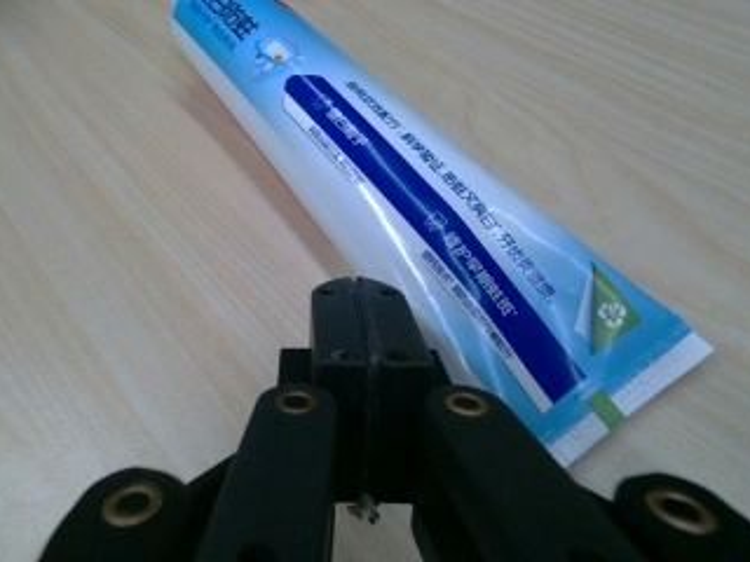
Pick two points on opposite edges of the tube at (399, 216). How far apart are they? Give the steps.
Actual span ≈ 17.4 cm
Edges: (178, 41), (639, 406)
Apparent span = √((639 − 178)² + (406 − 41)²) = 588 px
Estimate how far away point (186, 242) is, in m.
0.160
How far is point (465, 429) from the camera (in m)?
0.064
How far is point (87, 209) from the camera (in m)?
0.174
